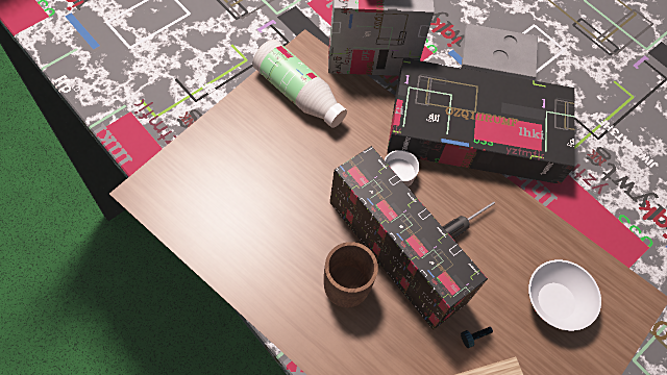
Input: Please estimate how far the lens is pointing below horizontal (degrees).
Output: 63
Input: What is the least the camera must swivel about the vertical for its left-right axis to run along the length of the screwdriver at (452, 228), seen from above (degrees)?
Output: 34
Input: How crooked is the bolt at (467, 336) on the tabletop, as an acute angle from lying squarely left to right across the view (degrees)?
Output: 22
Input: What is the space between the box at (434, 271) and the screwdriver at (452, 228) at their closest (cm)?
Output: 2
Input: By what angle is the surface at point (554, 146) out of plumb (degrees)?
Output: 90
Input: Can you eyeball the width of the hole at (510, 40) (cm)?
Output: 2
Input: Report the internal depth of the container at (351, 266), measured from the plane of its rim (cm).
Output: 6
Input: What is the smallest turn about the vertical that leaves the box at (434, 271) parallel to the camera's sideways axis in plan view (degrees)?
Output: 53
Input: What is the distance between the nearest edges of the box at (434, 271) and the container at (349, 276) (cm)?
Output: 2
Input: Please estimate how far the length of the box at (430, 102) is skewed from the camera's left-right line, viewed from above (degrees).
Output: 10
